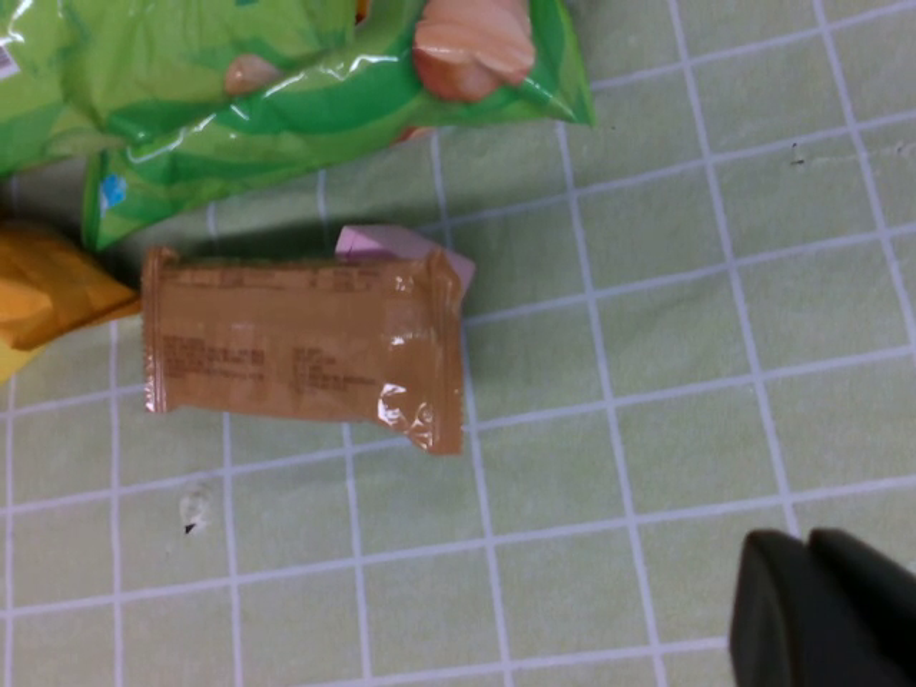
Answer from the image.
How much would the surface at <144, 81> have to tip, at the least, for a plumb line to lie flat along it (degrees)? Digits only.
40

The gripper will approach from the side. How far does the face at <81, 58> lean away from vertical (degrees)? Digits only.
33

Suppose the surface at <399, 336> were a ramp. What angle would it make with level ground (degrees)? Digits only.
19

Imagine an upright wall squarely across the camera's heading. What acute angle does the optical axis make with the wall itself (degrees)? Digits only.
21

